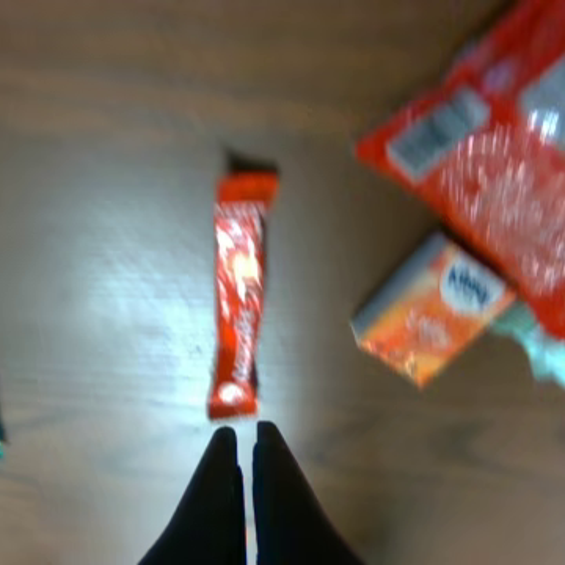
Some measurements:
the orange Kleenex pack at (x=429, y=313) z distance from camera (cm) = 26.6
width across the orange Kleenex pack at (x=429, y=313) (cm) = 7.1
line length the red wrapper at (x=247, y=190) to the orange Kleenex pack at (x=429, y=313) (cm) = 11.5
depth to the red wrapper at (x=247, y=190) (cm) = 26.7
